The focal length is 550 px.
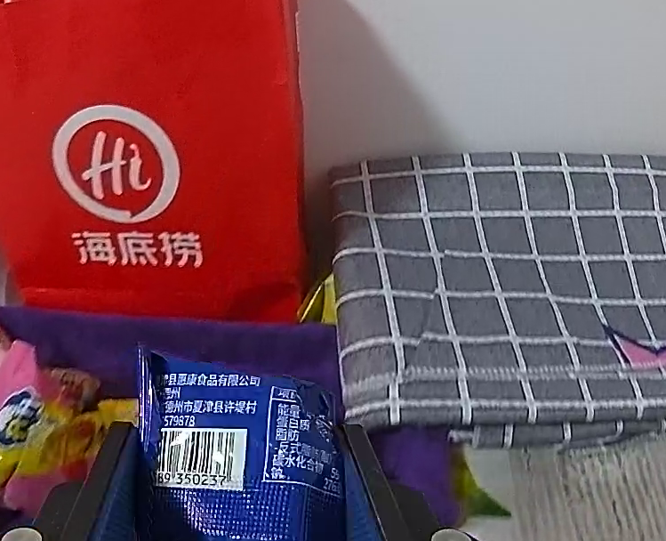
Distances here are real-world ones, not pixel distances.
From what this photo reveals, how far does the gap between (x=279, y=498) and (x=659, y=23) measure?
48.2cm

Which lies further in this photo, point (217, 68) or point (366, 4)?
point (366, 4)

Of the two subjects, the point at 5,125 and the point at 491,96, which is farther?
the point at 491,96

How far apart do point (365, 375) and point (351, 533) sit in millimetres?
228

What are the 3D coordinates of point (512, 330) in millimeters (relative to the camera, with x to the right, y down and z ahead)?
(120, 38, 349)

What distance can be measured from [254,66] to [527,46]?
0.238m

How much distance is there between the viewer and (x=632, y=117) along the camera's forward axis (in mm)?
427

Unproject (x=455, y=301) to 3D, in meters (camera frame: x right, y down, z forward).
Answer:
(0.083, 0.020, 0.364)

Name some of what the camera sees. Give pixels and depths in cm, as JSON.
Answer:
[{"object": "red bag", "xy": [129, 138], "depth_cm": 30.5}, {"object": "blue packet", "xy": [240, 458], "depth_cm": 9.6}]

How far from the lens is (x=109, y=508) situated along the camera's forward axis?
7.8 cm

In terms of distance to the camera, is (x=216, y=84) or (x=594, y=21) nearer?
(x=216, y=84)

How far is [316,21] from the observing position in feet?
1.259

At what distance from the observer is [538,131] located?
1.434 feet

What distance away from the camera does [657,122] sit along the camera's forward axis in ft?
1.405

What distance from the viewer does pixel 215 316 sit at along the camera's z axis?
0.390 meters

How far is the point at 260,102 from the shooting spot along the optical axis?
0.981 ft

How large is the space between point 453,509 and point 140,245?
0.852 ft

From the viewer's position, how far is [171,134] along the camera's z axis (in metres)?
0.305
